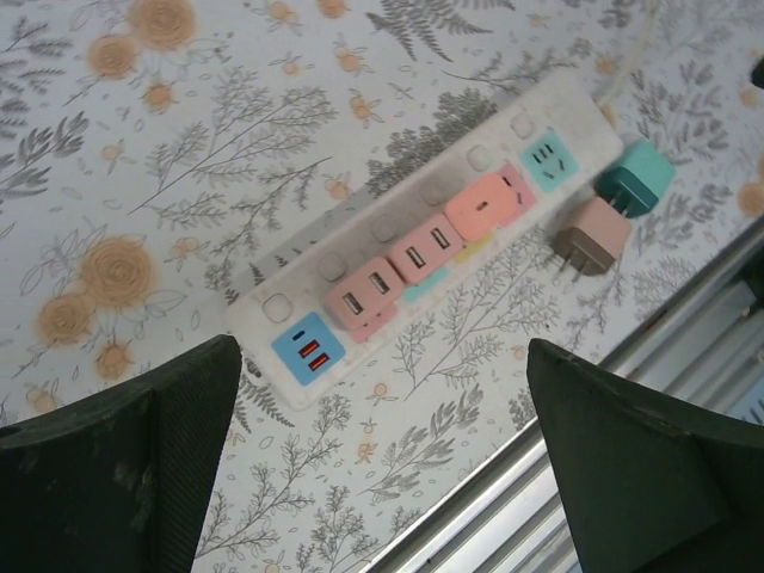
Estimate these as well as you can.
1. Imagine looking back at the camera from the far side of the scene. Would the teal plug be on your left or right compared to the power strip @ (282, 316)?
left
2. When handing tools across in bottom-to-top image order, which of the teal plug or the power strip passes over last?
the teal plug
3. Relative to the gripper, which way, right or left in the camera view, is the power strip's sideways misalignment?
left
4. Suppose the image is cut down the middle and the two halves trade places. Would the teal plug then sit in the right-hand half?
no
